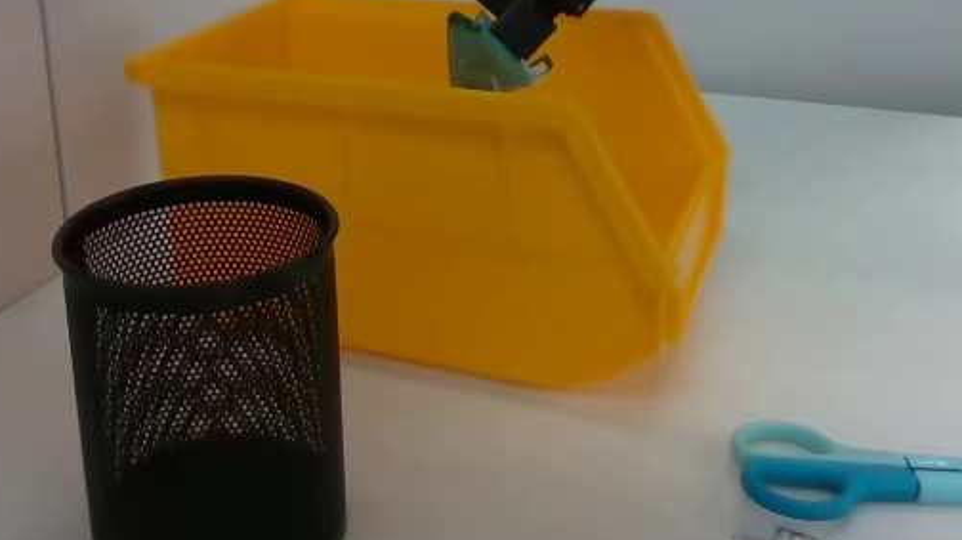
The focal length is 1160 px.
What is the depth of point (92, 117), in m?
0.555
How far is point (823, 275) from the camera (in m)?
0.529
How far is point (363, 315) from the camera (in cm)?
46.3
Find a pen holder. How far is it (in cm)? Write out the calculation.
Pixel: (199, 373)
Edge pixels: (74, 373), (339, 367)
Span in the image = √((339 - 74)² + (373 - 367)²) = 265 px
Actual span ≈ 7.7 cm
Depth = focal length × actual span / span in the image = 1160 × 7.7 / 265 = 33.7 cm
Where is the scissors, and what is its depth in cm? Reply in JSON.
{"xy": [854, 470], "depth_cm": 37.3}
